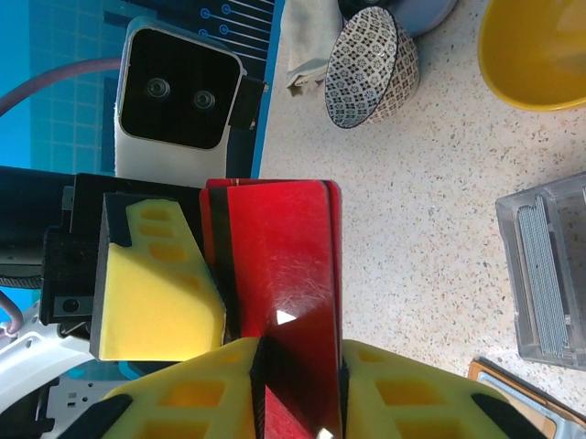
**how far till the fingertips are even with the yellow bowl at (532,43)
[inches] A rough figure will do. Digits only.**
8

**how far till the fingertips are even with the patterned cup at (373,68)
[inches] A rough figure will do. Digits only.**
14

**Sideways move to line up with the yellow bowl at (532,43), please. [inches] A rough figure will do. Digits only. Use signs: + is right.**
6

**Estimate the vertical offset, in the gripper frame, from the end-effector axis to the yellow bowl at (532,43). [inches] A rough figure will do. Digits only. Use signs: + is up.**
3

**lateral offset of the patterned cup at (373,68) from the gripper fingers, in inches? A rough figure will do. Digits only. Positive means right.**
3

